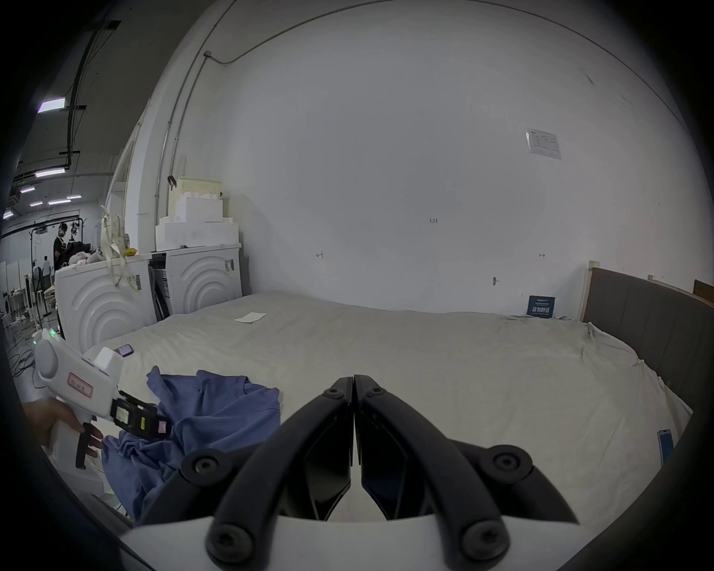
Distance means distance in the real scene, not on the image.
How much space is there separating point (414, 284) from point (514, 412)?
804mm

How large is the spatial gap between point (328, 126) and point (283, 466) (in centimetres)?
145.8

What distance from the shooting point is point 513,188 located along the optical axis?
79.9cm

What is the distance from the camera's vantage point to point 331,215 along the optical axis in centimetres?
116.2

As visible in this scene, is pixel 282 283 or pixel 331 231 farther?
pixel 282 283

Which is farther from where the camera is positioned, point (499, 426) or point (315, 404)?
point (499, 426)

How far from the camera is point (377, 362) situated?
0.573 meters

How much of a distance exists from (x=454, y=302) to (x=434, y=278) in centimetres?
16.4

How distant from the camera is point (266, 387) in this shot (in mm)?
412

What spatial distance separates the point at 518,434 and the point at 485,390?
0.505ft

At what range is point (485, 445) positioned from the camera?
261 mm

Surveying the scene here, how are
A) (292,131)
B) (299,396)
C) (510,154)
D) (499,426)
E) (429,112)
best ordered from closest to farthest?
(499,426) < (299,396) < (510,154) < (429,112) < (292,131)

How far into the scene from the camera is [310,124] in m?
1.090

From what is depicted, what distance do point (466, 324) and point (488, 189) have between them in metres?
0.670

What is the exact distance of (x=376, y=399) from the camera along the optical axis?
0.254 ft

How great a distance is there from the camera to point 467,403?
14.92 inches

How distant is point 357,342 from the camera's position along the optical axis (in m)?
0.701

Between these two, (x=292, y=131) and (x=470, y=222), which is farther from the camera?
(x=292, y=131)

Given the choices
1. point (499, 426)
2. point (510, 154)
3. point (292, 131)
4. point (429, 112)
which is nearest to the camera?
point (499, 426)

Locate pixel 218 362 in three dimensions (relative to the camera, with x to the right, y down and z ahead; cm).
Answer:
(-40.1, 22.1, 50.2)

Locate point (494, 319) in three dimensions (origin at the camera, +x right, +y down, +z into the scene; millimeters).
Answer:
(633, 156, 842)

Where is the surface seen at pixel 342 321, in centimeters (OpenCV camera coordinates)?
(-6.4, 15.0, 89.1)

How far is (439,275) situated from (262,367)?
34.93 inches
